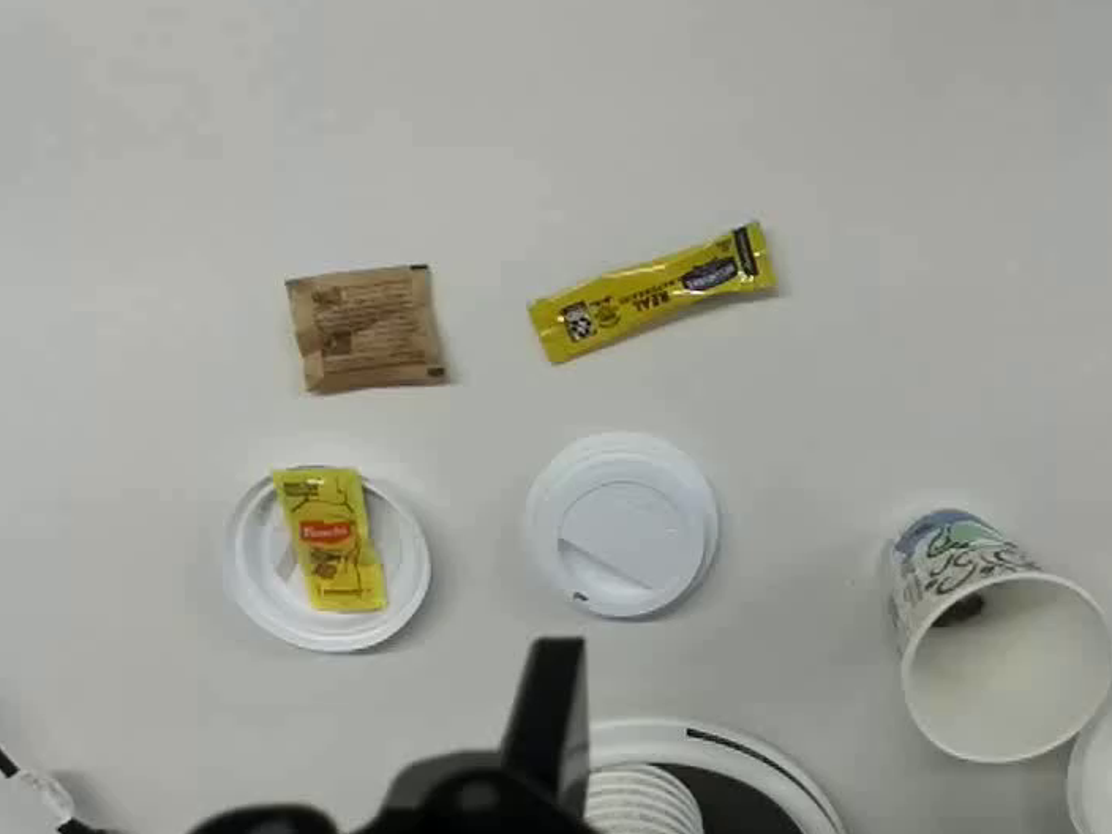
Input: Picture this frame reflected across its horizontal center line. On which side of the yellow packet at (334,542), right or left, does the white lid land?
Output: right
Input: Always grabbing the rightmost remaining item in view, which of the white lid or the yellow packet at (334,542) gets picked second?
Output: the yellow packet
